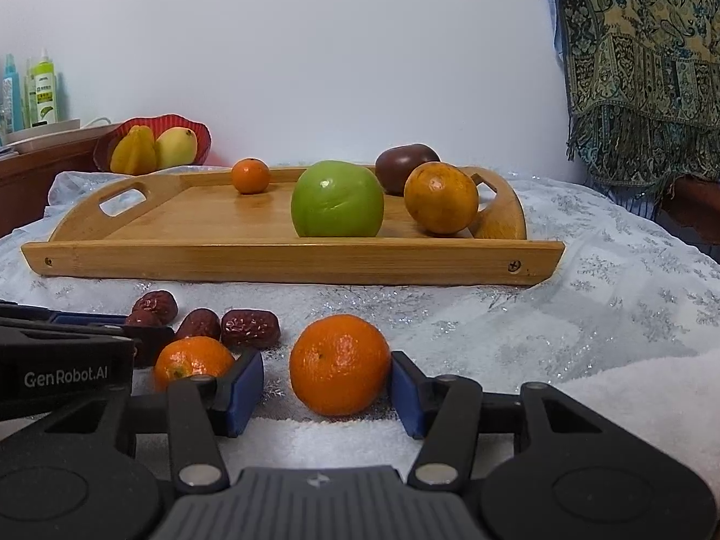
1. To drag the red bowl at 106,154 toward the centre of the photo, which way should it be pulled, right or left?
right
2. Would the large orange at 341,357 take up more of the picture if it were relocated to the green apple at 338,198's position?
no
